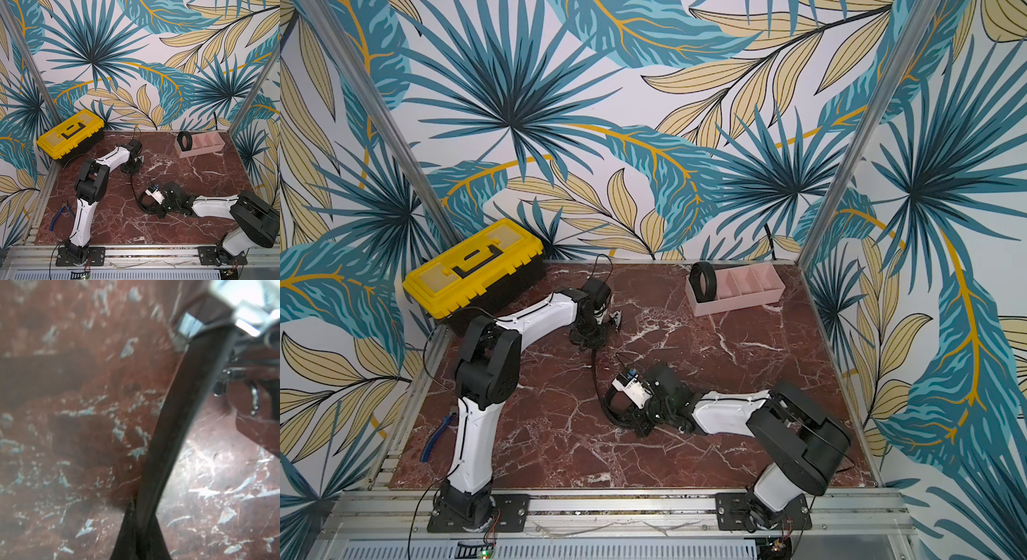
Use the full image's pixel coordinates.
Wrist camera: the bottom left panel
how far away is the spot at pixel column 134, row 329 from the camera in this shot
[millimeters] 70 millimeters
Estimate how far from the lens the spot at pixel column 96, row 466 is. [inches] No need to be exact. 3 inches
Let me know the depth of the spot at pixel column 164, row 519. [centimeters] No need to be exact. 10 centimeters
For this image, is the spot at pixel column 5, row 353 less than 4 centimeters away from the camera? no
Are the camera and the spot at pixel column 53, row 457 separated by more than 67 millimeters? yes
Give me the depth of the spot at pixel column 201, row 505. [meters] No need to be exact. 0.10 meters
